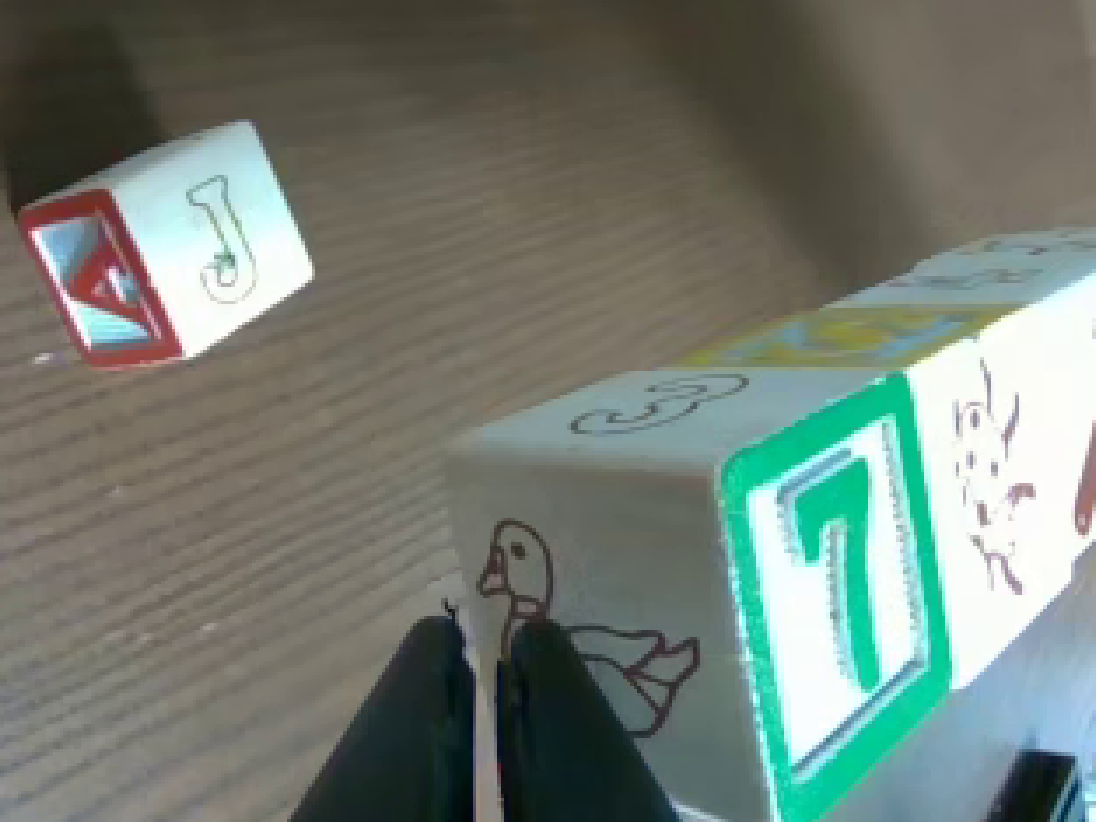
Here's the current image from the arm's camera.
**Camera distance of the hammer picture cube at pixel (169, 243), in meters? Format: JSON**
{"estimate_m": 0.174}

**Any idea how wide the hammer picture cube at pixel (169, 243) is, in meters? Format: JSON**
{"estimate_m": 0.041}

